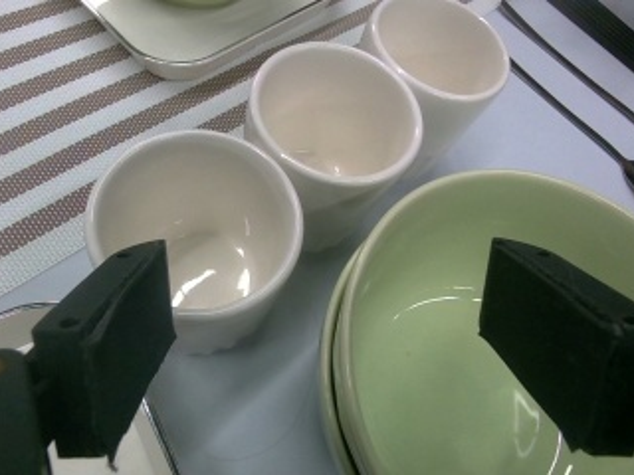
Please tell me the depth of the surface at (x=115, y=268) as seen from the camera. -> 8 centimetres
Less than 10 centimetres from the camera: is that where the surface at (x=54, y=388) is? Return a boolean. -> true
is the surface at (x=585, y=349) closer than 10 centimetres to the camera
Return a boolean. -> true
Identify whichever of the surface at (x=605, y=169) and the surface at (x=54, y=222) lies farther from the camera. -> the surface at (x=605, y=169)
